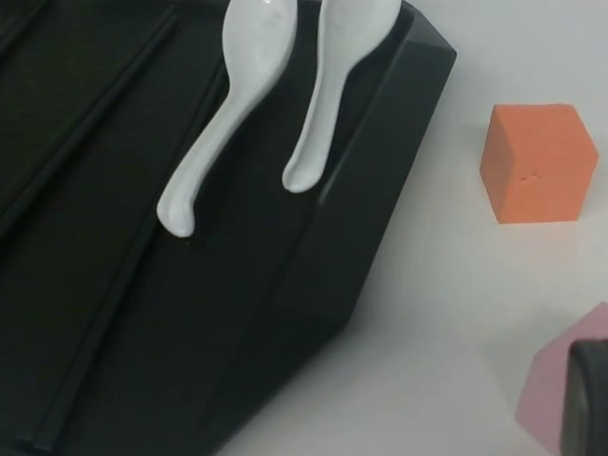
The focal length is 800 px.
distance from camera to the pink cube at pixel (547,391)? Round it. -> 25 centimetres
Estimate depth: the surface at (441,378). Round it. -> 27 centimetres
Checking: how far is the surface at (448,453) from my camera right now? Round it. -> 25 centimetres
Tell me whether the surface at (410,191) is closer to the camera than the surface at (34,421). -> No
